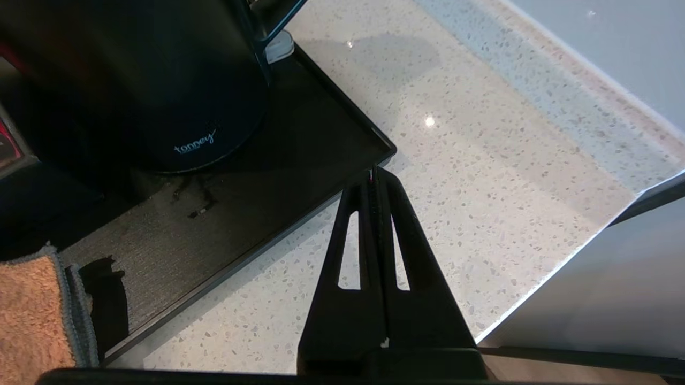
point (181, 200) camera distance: 245 millimeters
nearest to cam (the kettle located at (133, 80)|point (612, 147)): The kettle located at (133, 80)
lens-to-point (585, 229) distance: 243 millimeters
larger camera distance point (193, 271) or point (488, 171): Point (488, 171)
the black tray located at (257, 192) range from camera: 249 millimeters
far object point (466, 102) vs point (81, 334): Point (466, 102)
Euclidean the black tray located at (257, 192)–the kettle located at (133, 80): 103 millimeters
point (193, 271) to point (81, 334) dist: 66 millimeters
